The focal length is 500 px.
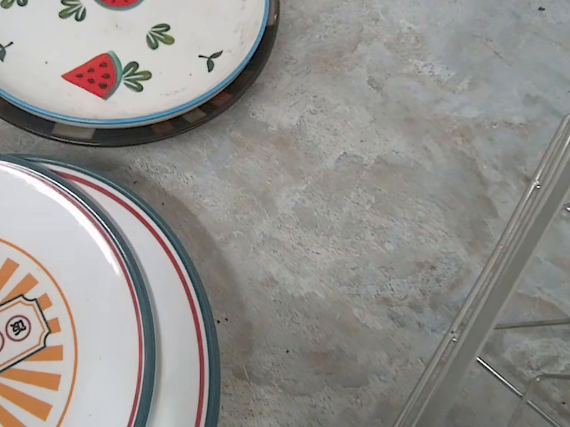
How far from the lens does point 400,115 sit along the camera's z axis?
35.4 centimetres

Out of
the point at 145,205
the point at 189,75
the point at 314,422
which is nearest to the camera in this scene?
the point at 145,205

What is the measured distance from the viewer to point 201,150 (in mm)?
307

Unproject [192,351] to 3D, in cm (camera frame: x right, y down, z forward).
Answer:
(-4.5, 5.9, 22.9)

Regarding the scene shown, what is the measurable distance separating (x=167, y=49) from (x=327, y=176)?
127 mm

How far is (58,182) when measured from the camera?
0.227 metres

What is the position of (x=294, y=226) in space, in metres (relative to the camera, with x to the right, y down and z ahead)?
(0.002, 0.007, 0.304)

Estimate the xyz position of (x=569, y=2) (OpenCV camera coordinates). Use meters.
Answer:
(0.219, -0.160, 0.437)

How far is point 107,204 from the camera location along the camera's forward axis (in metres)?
0.240

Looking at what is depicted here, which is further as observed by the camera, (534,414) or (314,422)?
(534,414)

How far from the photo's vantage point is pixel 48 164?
23.8 centimetres

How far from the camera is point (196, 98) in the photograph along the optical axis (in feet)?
0.912

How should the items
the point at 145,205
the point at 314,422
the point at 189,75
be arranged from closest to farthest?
the point at 145,205 < the point at 314,422 < the point at 189,75

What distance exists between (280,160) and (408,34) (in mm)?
148

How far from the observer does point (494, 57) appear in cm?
39.7

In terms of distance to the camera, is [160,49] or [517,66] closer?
[160,49]

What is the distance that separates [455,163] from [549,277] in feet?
0.265

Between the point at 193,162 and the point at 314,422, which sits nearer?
the point at 314,422

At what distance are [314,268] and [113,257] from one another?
0.391ft

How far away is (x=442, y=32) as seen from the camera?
393 millimetres

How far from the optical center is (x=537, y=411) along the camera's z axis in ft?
0.901

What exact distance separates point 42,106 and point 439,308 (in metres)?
0.252
